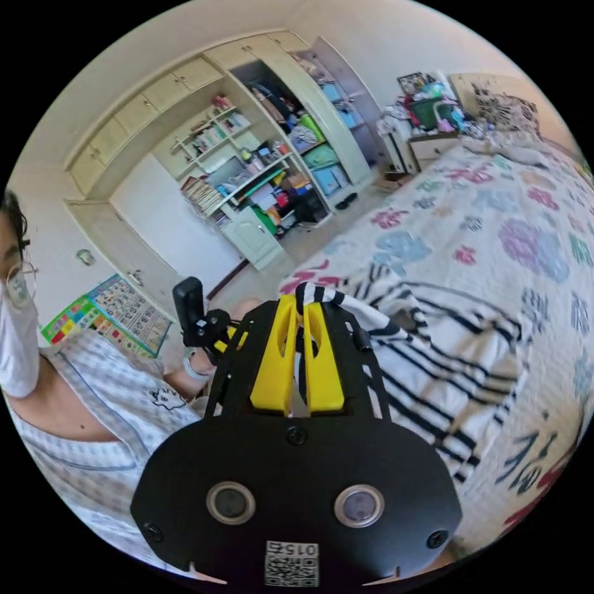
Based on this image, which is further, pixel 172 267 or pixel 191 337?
pixel 172 267

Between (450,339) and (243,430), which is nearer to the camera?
(243,430)

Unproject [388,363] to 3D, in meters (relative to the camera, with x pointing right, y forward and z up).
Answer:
(0.134, 0.231, -0.097)

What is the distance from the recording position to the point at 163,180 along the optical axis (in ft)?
5.542

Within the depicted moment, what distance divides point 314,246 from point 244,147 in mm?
1624

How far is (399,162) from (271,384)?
2.366 m

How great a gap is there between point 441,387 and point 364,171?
2.712m

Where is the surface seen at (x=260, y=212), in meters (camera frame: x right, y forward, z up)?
(-0.468, 2.090, 1.069)

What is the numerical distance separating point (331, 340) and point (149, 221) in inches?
115.83

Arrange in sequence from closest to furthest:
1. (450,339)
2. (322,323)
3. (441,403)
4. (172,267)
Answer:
(322,323), (441,403), (450,339), (172,267)

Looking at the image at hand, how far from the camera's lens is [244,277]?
2352mm

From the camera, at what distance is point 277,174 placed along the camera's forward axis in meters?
1.893

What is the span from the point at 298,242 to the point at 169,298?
5.564ft

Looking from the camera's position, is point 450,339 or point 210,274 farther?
point 210,274

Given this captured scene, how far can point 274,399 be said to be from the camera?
6.0 cm

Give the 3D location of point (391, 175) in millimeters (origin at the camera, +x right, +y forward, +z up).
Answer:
(1100, 1612, 1410)

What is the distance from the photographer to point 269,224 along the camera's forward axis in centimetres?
217.5

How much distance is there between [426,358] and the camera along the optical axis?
203mm

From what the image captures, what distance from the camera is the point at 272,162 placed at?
5.853 feet

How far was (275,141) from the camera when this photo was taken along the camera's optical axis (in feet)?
5.314

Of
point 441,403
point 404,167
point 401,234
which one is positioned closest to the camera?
point 441,403

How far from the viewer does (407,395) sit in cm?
18.7

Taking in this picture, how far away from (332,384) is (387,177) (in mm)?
2393
